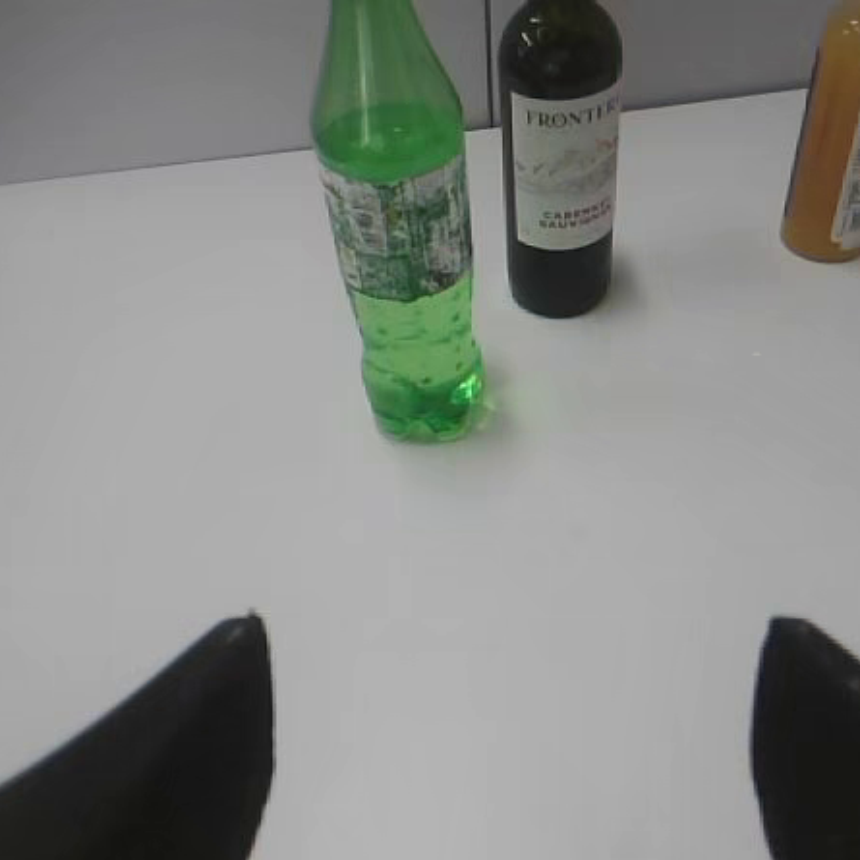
> If you scanned the image starting at its left edge, which would you reach last, the dark wine bottle near column 561, row 57 or the translucent green plastic sprite bottle near column 385, row 114?
the dark wine bottle
> In a Ken Burns effect going from the translucent green plastic sprite bottle near column 385, row 114 to the dark wine bottle near column 561, row 57, does the view drift left or right?
right
